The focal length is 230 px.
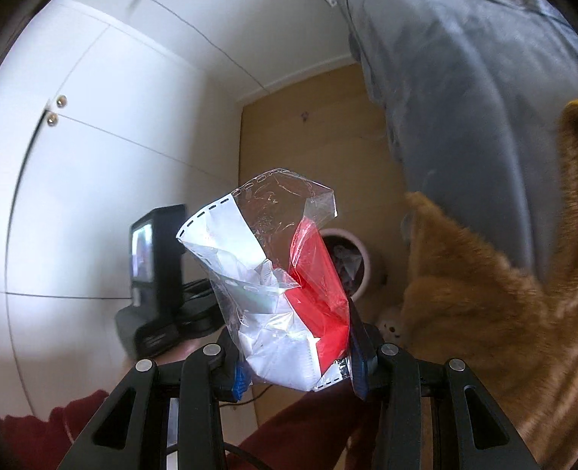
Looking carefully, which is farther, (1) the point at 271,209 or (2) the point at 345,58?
(2) the point at 345,58

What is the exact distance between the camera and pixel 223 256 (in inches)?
3.44

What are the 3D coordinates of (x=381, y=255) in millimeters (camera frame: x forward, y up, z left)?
(609, -54, -254)

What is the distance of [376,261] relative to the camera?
611mm

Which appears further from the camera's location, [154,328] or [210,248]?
[154,328]

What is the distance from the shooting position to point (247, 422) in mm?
715

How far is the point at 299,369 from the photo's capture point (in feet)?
0.25

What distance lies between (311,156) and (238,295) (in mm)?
747

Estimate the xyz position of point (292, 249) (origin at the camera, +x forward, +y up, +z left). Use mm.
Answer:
(95, -6, -1)

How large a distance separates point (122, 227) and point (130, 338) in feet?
1.71

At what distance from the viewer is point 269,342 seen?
3.08 inches

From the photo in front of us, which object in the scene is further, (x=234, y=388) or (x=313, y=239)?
(x=313, y=239)

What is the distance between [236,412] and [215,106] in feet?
4.23

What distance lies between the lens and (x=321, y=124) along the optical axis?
2.508 ft

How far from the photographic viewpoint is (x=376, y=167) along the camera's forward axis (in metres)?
0.65

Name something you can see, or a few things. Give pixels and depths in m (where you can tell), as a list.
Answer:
- larger crinkled plastic bag (271, 266): 0.090 m
- pink bin (364, 258)

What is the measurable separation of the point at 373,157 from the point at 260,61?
61.9cm

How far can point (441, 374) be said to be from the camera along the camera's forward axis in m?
0.06
